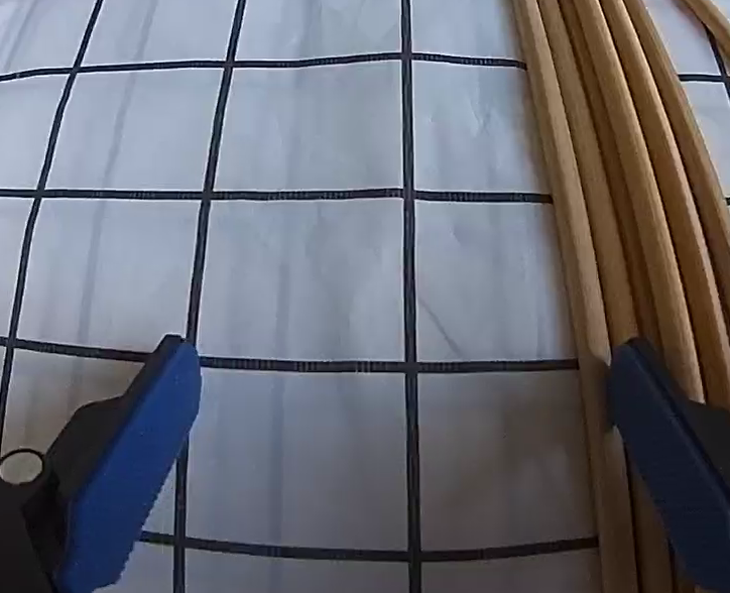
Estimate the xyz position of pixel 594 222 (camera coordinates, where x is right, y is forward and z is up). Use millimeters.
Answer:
(51, 132, 16)

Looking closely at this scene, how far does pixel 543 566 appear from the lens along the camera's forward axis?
4.48 inches

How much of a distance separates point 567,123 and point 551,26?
0.032 meters

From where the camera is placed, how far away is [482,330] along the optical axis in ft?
0.423

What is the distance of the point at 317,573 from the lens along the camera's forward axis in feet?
0.377

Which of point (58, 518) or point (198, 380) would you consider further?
point (198, 380)

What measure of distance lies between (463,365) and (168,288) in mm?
66

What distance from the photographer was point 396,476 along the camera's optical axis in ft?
0.395

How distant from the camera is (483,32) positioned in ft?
0.497

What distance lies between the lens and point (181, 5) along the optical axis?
159 millimetres

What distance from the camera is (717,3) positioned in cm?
15.7

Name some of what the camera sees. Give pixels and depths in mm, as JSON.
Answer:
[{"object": "white checked cloth", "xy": [245, 69], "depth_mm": 151}]

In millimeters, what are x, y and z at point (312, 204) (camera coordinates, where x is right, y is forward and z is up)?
(-12, 139, 21)

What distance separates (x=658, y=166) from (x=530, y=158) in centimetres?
3.1

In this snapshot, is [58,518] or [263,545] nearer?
[58,518]

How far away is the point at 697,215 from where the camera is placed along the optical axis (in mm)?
129

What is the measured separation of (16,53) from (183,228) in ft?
0.288

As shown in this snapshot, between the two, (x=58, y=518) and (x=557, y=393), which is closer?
(x=58, y=518)
